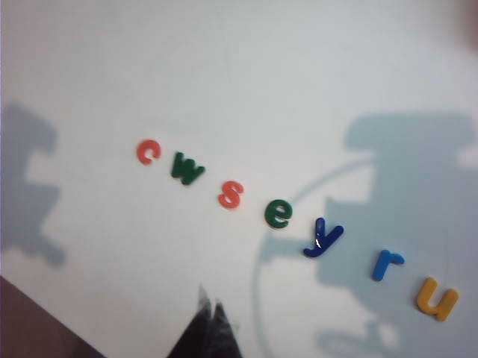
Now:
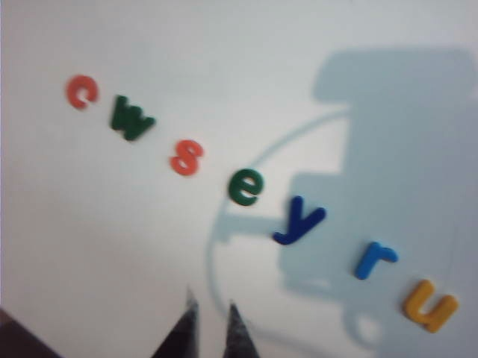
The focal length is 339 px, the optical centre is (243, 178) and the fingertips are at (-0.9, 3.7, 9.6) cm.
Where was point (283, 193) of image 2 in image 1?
[308, 217]
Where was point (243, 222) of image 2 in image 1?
[280, 244]
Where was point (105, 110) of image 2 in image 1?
[166, 163]
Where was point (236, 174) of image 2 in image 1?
[270, 204]
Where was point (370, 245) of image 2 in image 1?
[382, 252]
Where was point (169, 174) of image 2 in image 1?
[217, 208]
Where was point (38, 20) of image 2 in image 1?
[114, 101]
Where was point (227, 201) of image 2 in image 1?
[264, 226]
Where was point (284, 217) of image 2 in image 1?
[310, 235]
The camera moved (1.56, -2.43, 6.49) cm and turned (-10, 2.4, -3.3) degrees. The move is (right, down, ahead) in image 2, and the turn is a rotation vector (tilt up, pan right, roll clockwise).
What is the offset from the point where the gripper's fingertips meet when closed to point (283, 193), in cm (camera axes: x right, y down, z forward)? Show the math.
Match in image 1: (308, 217)
Lens distortion: small
Without the rotation = (308, 217) rotated by (10, -2.4, 3.3) degrees = (292, 161)
Disparity in y = 161 - 193 = -32 px
Pixels from centre = 161 - 178 = -17 px
Depth = (focal length · move down - pixels from centre · move ahead) / disparity = (339 · (-2.43) - (-17) · 6.49) / (-32) = (-823.77 - (-110.33)) / (-32) = -713.44 / (-32) = 22.3 cm
Right of the camera = (x - centre x) · depth / focal length = (283 - 243) · 22.3 / 339 = 2.6 cm
Down from the camera = (y - centre y) · depth / focal length = (193 - 178) · 22.3 / 339 = 1.0 cm
Offset = (right, down, depth) - fingertips = (2.6, 1.0, 22.3) - (-0.9, 3.7, 9.6) = (3.5, -2.7, 12.7) cm
Would the fingertips close on that exact spot? no
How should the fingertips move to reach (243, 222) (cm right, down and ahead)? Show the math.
Match in image 1: (280, 244)
Lens distortion: small
Without the rotation = (280, 244) rotated by (10, -2.4, 3.3) degrees = (263, 185)
Disparity in y = 185 - 222 = -37 px
Pixels from centre = 185 - 178 = 7 px
Depth = (focal length · move down - pixels from centre · move ahead) / disparity = (339 · (-2.43) - 7 · 6.49) / (-37) = (-823.77 - 45.43) / (-37) = -869.2 / (-37) = 23.5 cm
Right of the camera = (x - centre x) · depth / focal length = (243 - 243) · 23.5 / 339 = 0.0 cm
Down from the camera = (y - centre y) · depth / focal length = (222 - 178) · 23.5 / 339 = 3.1 cm
Offset = (right, down, depth) - fingertips = (0.0, 3.1, 23.5) - (-0.9, 3.7, 9.6) = (0.9, -0.6, 13.9) cm
Would the fingertips close on that exact spot? no
